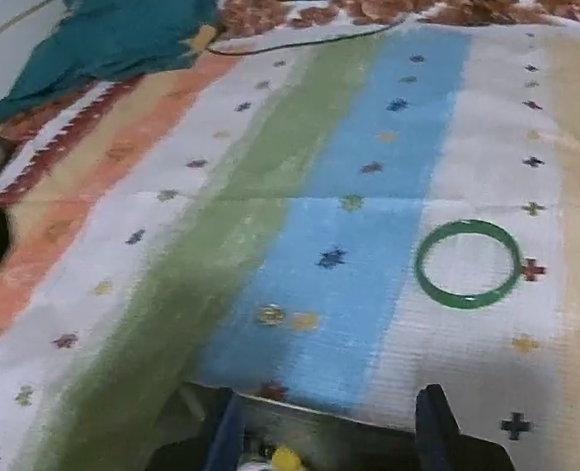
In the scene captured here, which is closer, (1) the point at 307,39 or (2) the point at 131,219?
(2) the point at 131,219

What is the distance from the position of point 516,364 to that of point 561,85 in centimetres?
36.6

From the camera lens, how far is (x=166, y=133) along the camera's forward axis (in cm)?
60.3

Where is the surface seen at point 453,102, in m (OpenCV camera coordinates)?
(0.166, -0.140, 0.494)

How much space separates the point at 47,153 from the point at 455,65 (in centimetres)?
57.6

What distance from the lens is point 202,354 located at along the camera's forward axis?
0.325 meters

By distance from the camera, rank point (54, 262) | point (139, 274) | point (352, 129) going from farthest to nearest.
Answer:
1. point (352, 129)
2. point (54, 262)
3. point (139, 274)

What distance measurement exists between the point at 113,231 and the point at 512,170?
14.27 inches

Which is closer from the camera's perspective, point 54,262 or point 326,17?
point 54,262

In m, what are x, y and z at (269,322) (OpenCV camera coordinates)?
(-0.014, 0.057, 0.335)

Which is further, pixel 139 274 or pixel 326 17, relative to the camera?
pixel 326 17

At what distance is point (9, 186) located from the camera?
2.155 feet

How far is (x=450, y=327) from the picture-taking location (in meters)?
0.291

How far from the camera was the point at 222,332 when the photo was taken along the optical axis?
0.336 meters

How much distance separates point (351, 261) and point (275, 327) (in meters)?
0.073

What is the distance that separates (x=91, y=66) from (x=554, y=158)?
797 mm

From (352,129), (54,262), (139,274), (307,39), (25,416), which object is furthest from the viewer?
(307,39)

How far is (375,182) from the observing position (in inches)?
16.57

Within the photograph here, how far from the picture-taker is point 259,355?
31.6 cm

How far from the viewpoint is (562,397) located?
233 mm

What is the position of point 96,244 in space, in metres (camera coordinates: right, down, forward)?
(-0.184, 0.006, 0.458)

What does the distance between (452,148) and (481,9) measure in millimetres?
403

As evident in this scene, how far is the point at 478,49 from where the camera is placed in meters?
0.585
